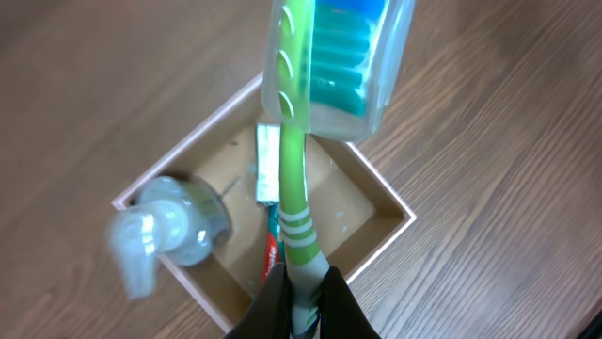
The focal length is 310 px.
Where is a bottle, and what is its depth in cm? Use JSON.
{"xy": [174, 224], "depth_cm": 23.4}
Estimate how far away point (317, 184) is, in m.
0.372
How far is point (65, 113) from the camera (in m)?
0.365
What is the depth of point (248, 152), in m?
0.372
